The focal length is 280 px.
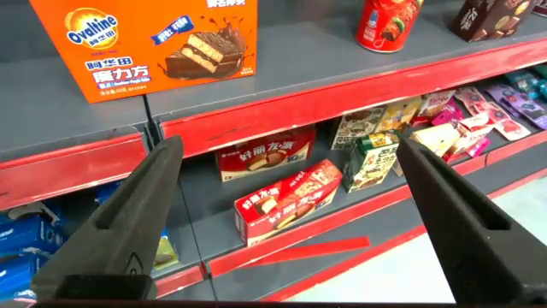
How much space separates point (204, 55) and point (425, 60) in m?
0.298

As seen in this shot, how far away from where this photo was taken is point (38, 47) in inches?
13.28

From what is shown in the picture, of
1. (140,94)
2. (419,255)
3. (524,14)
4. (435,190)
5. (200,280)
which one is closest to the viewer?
(435,190)

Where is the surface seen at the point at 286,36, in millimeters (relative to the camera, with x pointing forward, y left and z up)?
(393, -22, 168)

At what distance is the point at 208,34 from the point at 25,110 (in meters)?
0.197

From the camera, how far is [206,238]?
624 millimetres

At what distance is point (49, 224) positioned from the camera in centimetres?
52.6

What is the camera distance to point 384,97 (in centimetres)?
38.9

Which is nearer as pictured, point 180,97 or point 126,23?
point 126,23

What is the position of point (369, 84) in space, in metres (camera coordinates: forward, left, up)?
(0.363, -0.130, 0.092)

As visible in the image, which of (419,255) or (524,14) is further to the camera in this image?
(419,255)

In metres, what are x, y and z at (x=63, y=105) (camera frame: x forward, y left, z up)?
(0.283, 0.213, 0.050)

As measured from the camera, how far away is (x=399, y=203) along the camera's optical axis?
1.034 metres

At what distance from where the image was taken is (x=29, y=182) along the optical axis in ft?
0.841

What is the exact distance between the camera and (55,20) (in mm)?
225

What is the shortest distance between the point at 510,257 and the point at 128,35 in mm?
300

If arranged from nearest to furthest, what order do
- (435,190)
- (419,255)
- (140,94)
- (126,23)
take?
(435,190), (126,23), (140,94), (419,255)

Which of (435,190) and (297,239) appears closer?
(435,190)

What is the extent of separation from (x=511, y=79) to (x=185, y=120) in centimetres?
119.1

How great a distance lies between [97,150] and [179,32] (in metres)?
0.139

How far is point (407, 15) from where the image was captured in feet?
1.103

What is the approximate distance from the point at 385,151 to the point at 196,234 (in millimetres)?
471

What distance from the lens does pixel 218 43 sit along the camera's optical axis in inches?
11.67
